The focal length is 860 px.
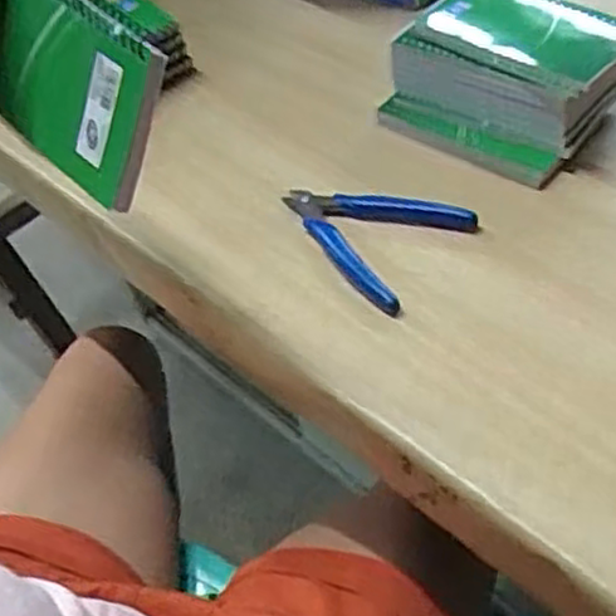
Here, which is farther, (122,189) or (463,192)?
(463,192)

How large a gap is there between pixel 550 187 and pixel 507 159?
34mm

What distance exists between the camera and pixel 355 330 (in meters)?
0.473

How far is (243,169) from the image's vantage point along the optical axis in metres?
0.590

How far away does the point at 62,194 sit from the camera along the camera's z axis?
616mm

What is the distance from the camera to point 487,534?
0.411 meters

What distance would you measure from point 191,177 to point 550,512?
336 mm

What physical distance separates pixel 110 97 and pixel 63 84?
0.038 metres

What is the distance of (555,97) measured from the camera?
1.670 feet

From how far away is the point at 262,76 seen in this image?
0.659 metres

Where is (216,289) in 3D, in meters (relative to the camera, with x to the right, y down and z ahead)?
(-0.053, -0.011, 0.513)

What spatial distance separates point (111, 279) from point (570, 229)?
1.299 meters

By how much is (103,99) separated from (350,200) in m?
0.187

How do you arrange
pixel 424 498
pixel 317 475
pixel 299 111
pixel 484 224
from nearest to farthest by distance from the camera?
pixel 424 498 < pixel 484 224 < pixel 299 111 < pixel 317 475

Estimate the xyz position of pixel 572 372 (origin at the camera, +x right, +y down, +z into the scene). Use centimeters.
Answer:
(13.7, 3.3, 43.3)

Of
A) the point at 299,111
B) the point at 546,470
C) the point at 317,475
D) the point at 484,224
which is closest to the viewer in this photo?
the point at 546,470

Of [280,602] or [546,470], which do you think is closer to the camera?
[546,470]

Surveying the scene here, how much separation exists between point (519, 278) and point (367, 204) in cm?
10.9

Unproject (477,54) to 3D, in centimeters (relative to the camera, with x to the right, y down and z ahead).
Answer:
(10.9, -16.3, 54.0)

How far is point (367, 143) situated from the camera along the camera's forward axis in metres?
0.588

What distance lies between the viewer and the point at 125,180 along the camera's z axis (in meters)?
0.407

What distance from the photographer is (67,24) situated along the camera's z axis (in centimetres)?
40.9

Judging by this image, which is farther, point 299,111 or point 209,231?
point 299,111
